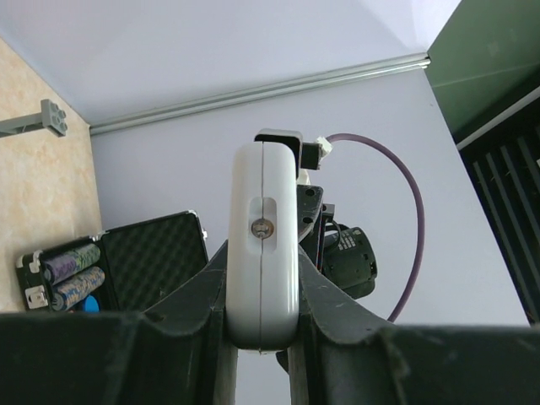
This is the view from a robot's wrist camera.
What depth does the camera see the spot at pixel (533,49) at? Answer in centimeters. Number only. 155.8
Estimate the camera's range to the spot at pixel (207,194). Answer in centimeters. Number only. 93.1
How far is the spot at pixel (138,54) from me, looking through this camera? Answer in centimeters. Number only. 74.4
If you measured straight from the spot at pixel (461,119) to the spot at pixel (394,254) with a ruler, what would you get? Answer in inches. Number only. 62.6
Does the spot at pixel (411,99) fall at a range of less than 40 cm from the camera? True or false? False
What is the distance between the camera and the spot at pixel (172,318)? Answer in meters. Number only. 0.075
